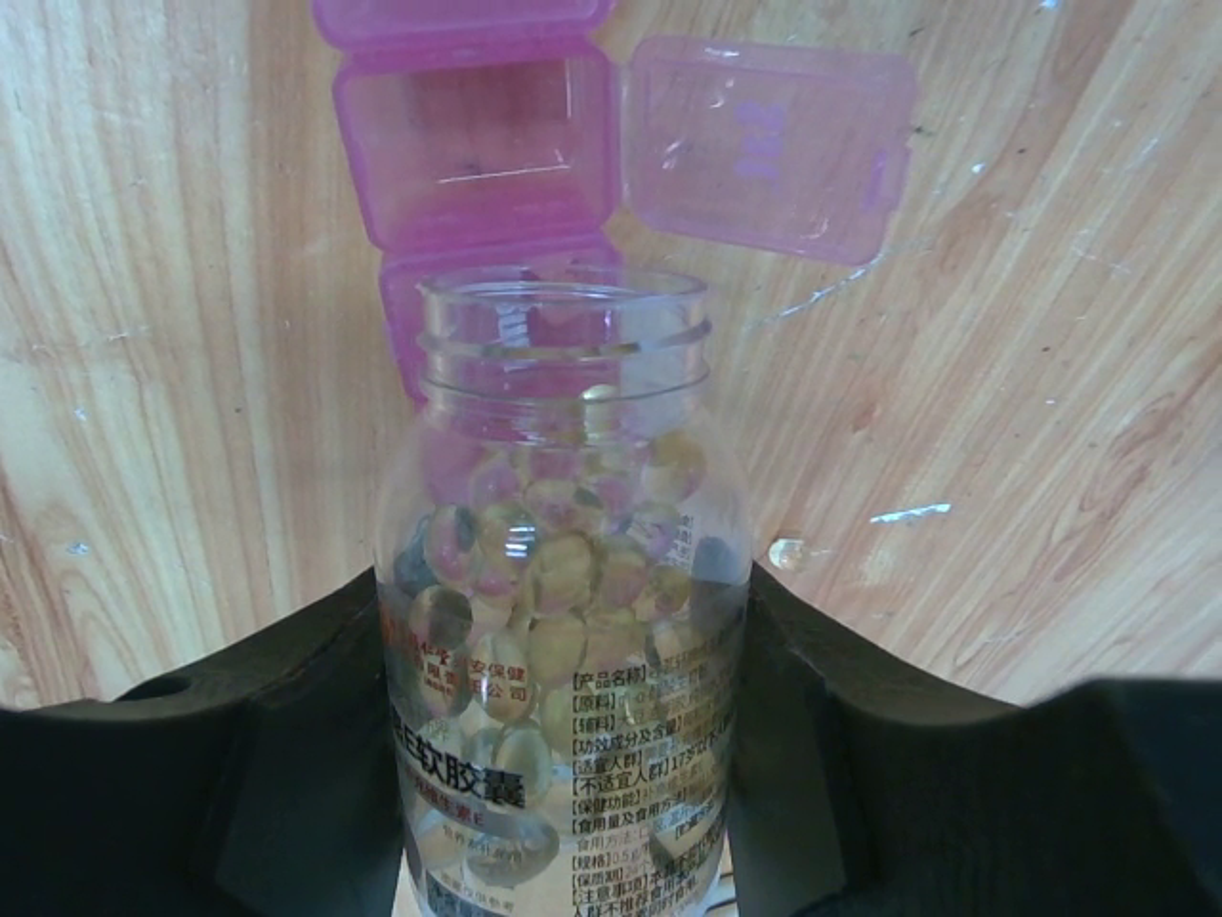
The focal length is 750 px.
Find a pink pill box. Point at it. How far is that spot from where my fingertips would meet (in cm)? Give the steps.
Where the fingertips would meet: at (573, 551), depth ~ 14.9 cm
Pink pill box: at (499, 134), depth ~ 12.5 cm
Forward = object depth - fingertip depth = 12.5 - 14.9 = -2.4 cm
Right of the fingertips ~ -1.1 cm
Down from the fingertips ~ -7.3 cm
Distance = sqrt(forward**2 + right**2 + down**2) = sqrt((-2.4)**2 + (-1.1)**2 + (-7.3)**2) = 7.8 cm
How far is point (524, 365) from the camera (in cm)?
8.3
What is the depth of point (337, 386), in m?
0.151
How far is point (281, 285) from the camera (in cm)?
13.5
